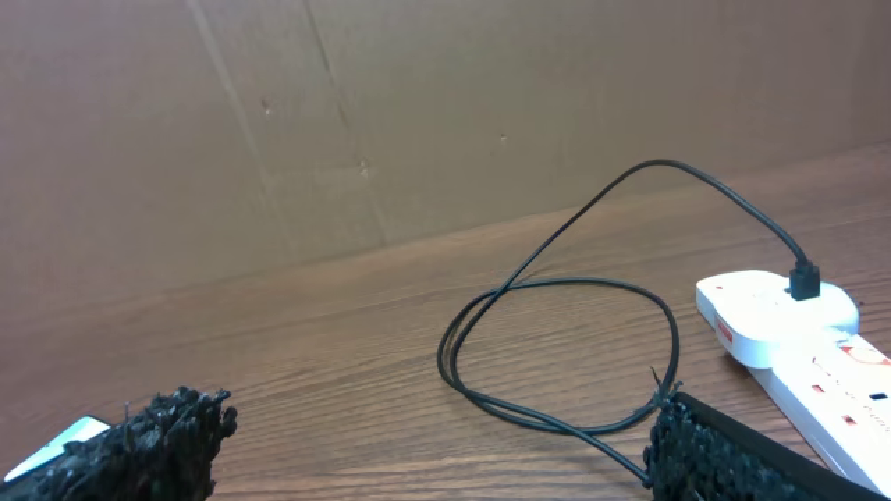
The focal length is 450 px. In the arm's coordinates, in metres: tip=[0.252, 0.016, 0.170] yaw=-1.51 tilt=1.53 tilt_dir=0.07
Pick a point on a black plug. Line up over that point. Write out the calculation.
Black plug: pixel (805, 273)
Going straight down, the gripper lands: below the image
Error right in the image ≈ 0.191 m
Error up in the image ≈ 0.160 m
Image right, in the arm's axes = (cos(yaw), sin(yaw)) = (cos(-1.51), sin(-1.51)) = (0.061, -0.998)
Image up, in the arm's axes = (-sin(yaw), cos(yaw)) = (0.998, 0.061)
Move = error right * image right + error up * image up = 0.191 * (0.061, -0.998) + 0.160 * (0.998, 0.061) = (0.171, -0.181) m
Goal = tip + move = (0.252, 0.016) + (0.171, -0.181) = (0.423, -0.165) m
Distance to move = sqrt(0.171^2 + (-0.181)^2) = 0.249 m
Lined up to begin with (within 0.02 m)? 0.249 >= 0.02, so no
